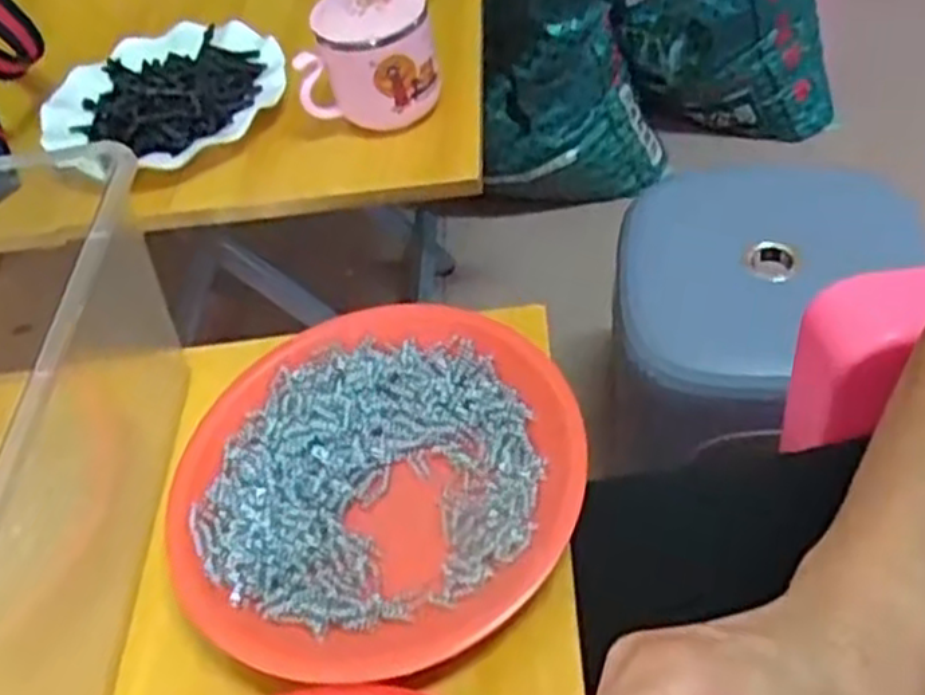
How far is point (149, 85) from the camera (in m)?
0.72
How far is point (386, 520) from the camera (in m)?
0.44
